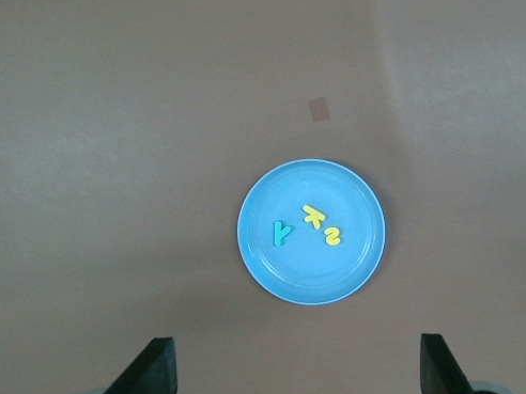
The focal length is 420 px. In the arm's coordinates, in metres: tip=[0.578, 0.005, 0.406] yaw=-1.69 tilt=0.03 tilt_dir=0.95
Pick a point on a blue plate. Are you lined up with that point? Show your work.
Blue plate: at (312, 219)
Spot straight below the gripper: (328, 211)
Offset right in the picture ≈ -0.022 m
Offset up in the picture ≈ -0.011 m
Picture right, in the arm's axes = (cos(yaw), sin(yaw)) = (cos(-1.69), sin(-1.69)) = (-0.119, -0.993)
Picture up, in the arm's axes = (-sin(yaw), cos(yaw)) = (0.993, -0.119)
Move = offset right * picture right + offset up * picture up = -0.022 * (-0.119, -0.993) + (-0.011) * (0.993, -0.119) = (-0.008, 0.023) m
New position = tip + move = (0.578, 0.005) + (-0.008, 0.023) = (0.570, 0.028) m
Distance to move = sqrt((-0.008)^2 + 0.023^2) = 0.024 m
Lined up (within 0.02 m)? 0.024 >= 0.02, so no
